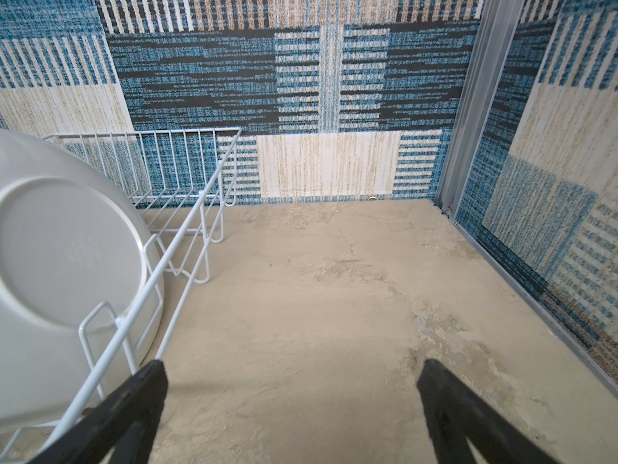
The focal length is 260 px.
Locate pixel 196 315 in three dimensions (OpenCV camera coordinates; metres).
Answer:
(-0.121, 0.084, 0.274)

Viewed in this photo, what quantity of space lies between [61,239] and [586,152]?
0.476 meters

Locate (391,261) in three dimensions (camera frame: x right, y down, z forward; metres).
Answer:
(0.111, 0.037, 0.361)

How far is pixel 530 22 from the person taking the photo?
0.340 metres

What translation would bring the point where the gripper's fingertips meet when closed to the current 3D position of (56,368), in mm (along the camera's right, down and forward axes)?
(-150, 28, 56)

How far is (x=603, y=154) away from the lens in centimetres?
26.7

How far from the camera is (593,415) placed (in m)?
0.215

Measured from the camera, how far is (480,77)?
406mm

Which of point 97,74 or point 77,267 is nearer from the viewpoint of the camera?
point 77,267

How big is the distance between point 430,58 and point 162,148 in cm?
47.2

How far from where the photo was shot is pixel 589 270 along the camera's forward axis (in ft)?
0.939

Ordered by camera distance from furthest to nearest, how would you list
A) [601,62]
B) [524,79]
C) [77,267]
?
[524,79], [601,62], [77,267]

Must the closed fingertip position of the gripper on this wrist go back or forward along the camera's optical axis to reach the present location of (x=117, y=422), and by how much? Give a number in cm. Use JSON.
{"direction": "back", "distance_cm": 2.7}

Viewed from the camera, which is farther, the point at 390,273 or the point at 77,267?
the point at 390,273

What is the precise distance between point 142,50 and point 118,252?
340 millimetres

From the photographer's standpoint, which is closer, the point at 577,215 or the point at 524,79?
the point at 577,215

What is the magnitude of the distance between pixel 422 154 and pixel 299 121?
0.234 m

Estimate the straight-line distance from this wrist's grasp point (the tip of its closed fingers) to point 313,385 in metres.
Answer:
0.147

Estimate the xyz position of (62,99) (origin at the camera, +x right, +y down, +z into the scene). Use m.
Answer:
(-0.412, -0.205, 0.408)

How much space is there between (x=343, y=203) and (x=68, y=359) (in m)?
0.413

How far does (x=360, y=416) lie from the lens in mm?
207

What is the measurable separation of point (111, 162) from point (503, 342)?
623mm

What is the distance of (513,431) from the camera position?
0.068 meters

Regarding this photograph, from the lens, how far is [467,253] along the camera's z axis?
366mm

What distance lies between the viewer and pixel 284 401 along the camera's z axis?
212mm

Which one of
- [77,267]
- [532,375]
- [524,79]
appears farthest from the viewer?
[524,79]

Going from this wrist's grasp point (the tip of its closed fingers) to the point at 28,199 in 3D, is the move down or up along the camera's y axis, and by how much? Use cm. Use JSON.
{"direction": "up", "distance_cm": 7.0}
